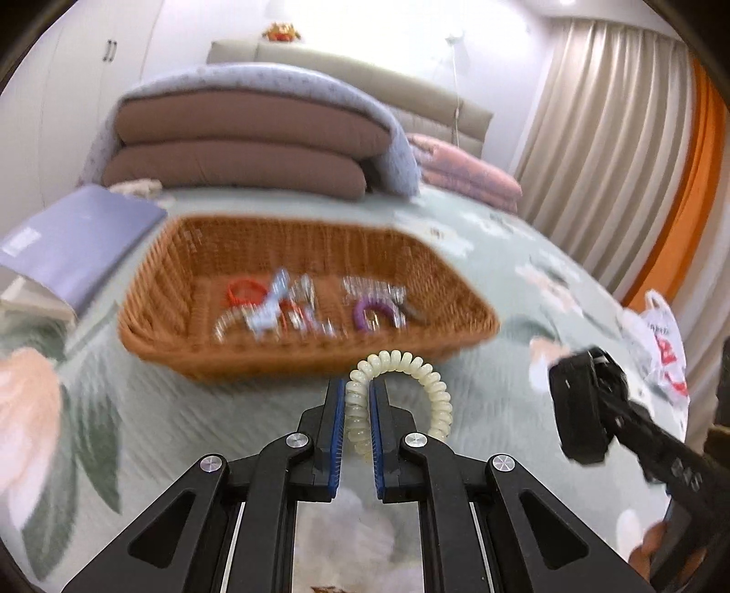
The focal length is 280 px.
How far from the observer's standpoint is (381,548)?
0.124 meters

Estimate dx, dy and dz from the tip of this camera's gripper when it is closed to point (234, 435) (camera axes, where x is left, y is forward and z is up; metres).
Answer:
(0.082, 0.029, -0.046)

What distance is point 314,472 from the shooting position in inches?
2.50

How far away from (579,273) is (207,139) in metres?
1.286

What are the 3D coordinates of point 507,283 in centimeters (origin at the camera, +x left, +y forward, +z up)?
(-28.3, 48.7, 5.6)

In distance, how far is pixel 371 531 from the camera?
133 mm

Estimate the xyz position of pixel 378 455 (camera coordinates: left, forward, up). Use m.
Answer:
(-0.005, 0.068, -0.038)

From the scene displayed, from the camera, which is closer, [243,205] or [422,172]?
[243,205]

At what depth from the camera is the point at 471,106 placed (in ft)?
4.729

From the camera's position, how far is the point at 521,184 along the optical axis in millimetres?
1852

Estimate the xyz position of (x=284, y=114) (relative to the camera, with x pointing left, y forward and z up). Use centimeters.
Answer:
(15.4, 45.8, 40.4)

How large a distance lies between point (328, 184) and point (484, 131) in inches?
67.55

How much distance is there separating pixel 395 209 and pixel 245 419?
605 mm

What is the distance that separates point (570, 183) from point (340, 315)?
6.716 ft

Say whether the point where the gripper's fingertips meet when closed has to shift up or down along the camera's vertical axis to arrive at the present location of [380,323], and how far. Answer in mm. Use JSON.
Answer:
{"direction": "up", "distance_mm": 25}

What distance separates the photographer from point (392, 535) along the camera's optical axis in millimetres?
133

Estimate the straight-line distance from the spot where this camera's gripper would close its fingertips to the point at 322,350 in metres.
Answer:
0.034

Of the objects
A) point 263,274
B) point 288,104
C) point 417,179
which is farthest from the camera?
point 417,179

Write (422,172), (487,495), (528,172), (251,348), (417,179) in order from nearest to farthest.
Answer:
(487,495) < (251,348) < (417,179) < (422,172) < (528,172)

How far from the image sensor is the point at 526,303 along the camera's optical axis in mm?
440

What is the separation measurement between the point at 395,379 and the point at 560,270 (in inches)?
33.58

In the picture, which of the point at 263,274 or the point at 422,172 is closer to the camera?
the point at 263,274

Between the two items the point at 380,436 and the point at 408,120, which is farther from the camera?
the point at 408,120

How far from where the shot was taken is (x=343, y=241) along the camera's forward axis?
313 millimetres

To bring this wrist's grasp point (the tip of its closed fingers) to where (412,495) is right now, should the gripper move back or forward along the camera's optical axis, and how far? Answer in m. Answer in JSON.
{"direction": "back", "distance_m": 0.070}

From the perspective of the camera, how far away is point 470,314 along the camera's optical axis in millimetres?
252

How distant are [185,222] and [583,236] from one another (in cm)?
201.9
